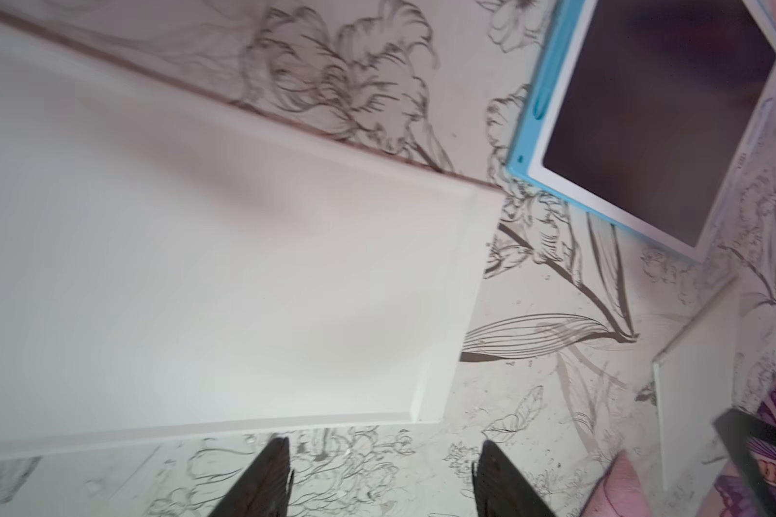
The alignment correction needed for the tablet @ (x=664, y=68) in the end effector's frame is 19.8 cm to the right and 10.5 cm up.
Counting only the direction the gripper points, the tablet @ (x=664, y=68) is ahead of the jaw tips by 20.4 cm.
